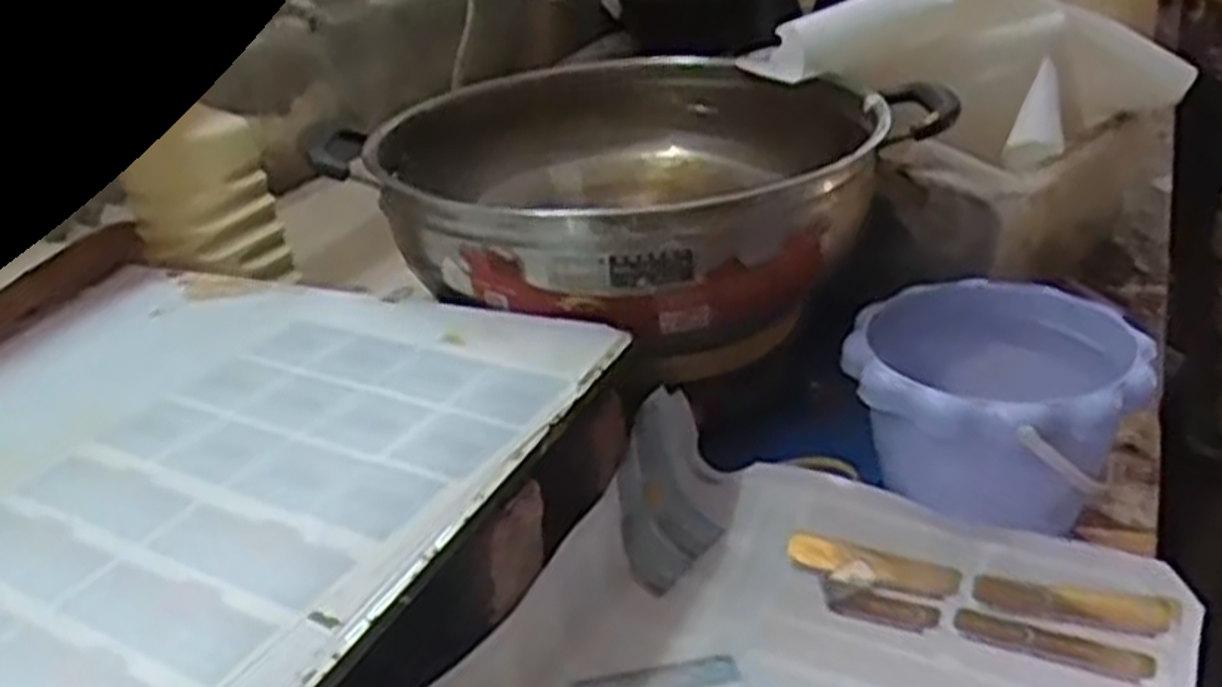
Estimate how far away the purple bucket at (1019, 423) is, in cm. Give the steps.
Opposite edges: (841, 368), (1157, 368)
Actual span ≈ 18.5 cm
Span in pixels = 1157 − 841 = 316 px
Focal length ≈ 1100 px
Depth = focal length × actual span / span in pixels = 1100 × 18.5 / 316 = 64.4 cm
